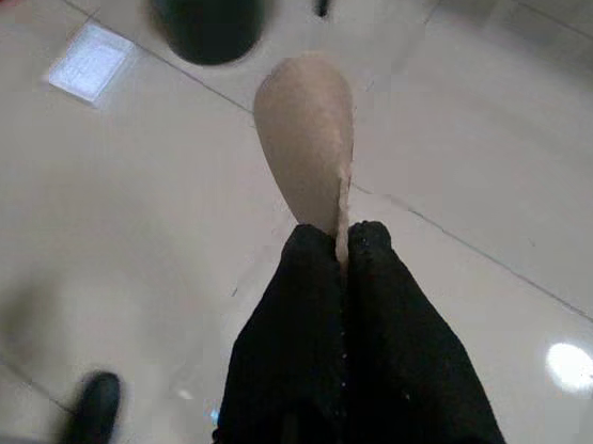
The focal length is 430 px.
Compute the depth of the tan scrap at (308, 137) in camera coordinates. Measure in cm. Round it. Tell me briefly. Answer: It's about 11 cm away.
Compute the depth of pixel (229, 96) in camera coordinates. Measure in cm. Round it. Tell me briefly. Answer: It's about 83 cm away.
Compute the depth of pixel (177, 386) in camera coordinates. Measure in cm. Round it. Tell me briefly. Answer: It's about 63 cm away.
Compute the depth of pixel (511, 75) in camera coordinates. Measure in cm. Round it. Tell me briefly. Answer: It's about 87 cm away.
